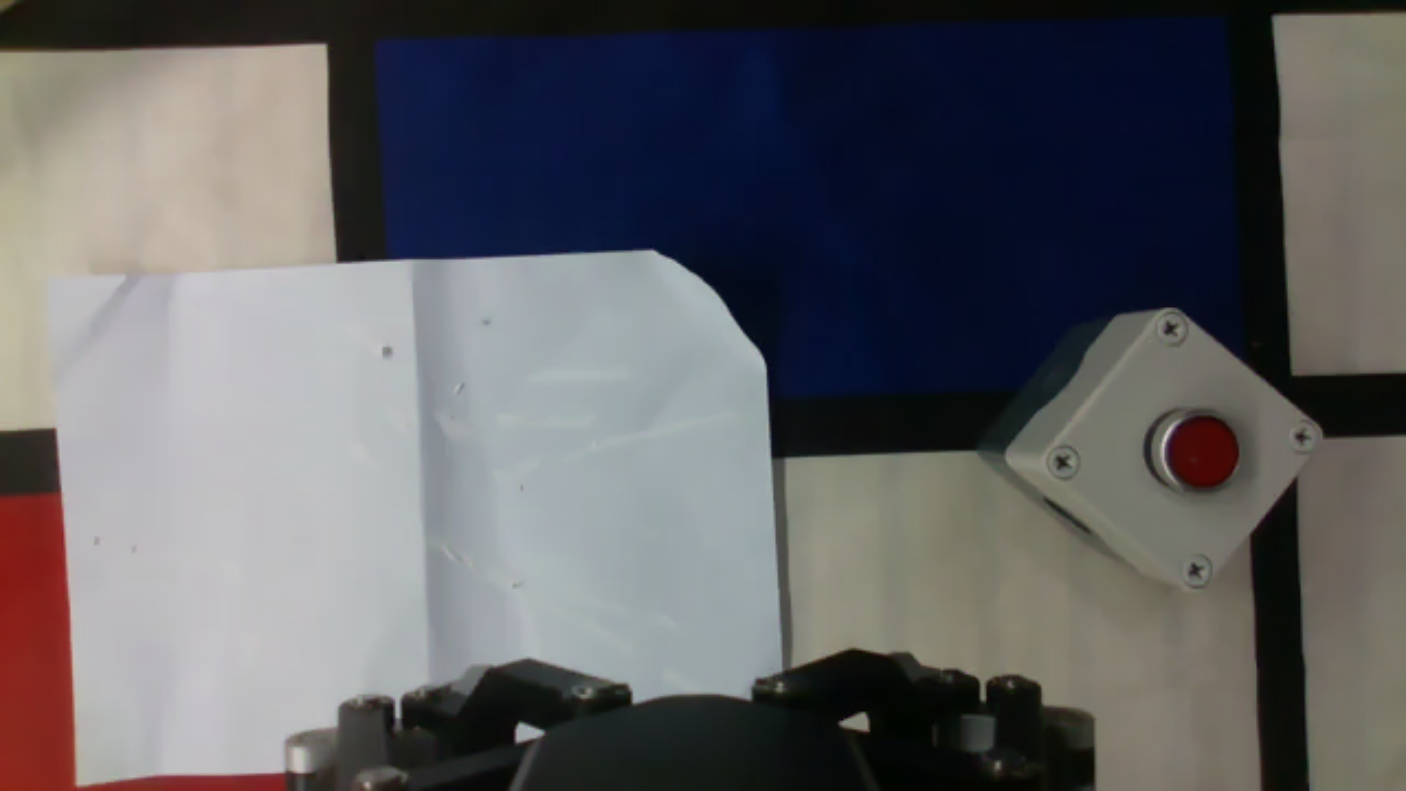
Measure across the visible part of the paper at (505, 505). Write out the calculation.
True size ≈ 29.5 cm
Edges: (67, 532), (769, 489)
Size in the image = √((769 - 67)² + (532 - 489)²) = 703 px
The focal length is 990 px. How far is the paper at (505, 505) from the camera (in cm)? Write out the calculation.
Depth = focal length × true size / size in the image = 990 × 29.5 / 703 = 41.5 cm
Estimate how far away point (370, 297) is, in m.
0.421
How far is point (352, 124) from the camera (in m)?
0.421
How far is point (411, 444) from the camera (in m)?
0.422
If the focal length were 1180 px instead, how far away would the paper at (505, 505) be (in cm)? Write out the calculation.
Depth = focal length × true size / size in the image = 1180 × 29.5 / 703 = 49.5 cm
